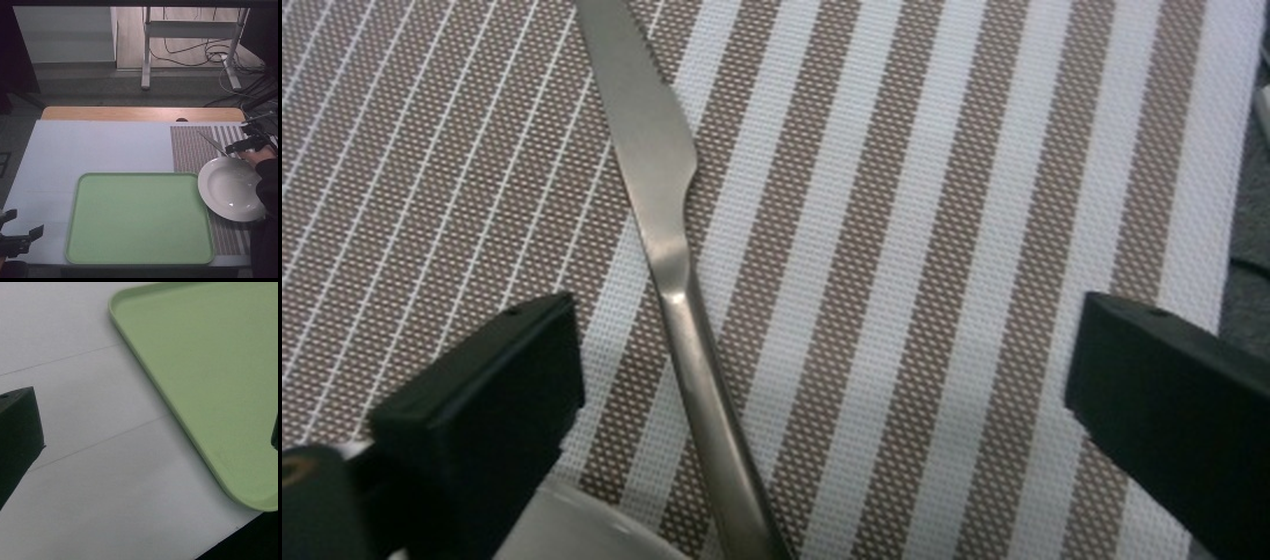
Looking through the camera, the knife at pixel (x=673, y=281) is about 13.4 cm away.
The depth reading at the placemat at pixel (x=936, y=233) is 13.2 cm.
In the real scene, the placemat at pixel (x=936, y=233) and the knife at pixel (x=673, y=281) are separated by 6.9 cm, point to point.
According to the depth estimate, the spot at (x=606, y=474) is 12.7 cm from the camera.
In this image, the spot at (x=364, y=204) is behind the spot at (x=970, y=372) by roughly 2.1 cm.
